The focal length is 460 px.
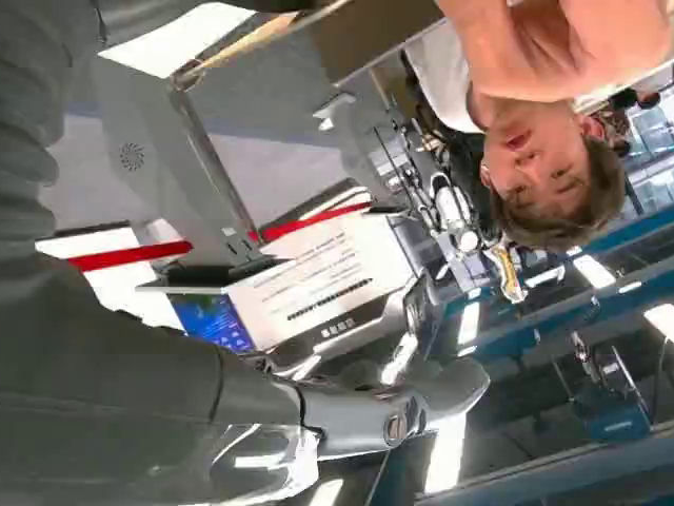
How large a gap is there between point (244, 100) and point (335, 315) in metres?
4.226

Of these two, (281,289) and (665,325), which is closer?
(665,325)

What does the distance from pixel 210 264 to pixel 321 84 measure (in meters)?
1.843

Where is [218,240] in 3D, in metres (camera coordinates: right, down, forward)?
(-0.384, -0.039, 1.512)

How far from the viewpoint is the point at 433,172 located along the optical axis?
2.033m

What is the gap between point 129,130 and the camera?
4.848ft

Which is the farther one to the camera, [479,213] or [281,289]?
[281,289]

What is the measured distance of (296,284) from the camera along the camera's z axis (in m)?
6.535

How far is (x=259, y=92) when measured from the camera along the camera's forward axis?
2705 millimetres

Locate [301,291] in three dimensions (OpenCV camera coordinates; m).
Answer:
(-0.494, 0.549, 6.548)

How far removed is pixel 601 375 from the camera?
6.257 ft

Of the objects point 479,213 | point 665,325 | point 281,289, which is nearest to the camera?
point 479,213

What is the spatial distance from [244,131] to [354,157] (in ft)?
4.107

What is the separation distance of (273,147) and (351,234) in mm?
2947

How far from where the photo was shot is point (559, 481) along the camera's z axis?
6.672ft

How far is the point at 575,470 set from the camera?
1988mm

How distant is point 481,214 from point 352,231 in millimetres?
4375

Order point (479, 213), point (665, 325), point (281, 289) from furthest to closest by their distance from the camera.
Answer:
point (281, 289), point (665, 325), point (479, 213)

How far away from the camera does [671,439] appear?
1775 mm

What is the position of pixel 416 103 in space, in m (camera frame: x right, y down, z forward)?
(0.366, -0.684, 2.076)

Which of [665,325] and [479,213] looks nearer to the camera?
[479,213]

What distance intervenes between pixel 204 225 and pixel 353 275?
4975mm

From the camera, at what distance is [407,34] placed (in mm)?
287
